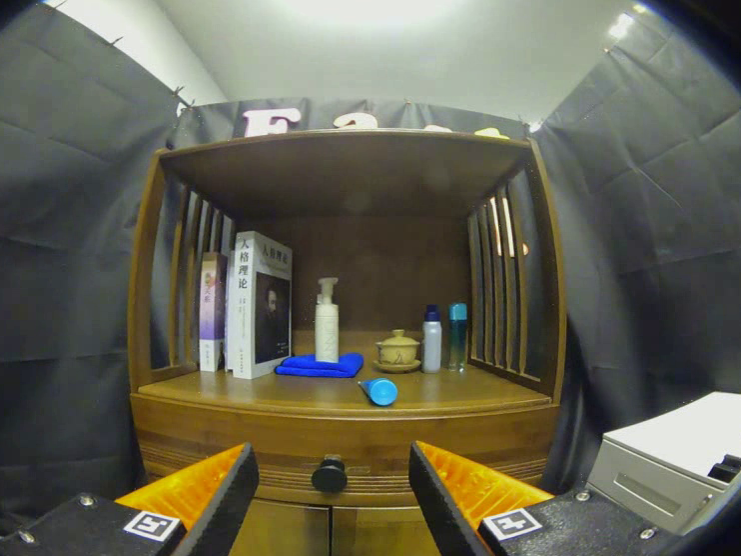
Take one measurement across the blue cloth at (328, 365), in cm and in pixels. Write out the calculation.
Actual size ≈ 14.4 cm
Edge pixels: (280, 365), (363, 365)
Size in the image = 363 − 280 = 83 px
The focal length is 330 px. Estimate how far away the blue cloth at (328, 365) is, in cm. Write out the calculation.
Distance = focal length × actual size / size in the image = 330 × 14.4 / 83 = 57.3 cm
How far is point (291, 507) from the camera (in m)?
0.317
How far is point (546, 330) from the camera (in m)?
0.347
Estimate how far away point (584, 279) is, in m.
0.991
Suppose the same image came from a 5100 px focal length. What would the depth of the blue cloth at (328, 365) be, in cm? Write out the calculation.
Distance = focal length × actual size / size in the image = 5100 × 14.4 / 83 = 884.8 cm
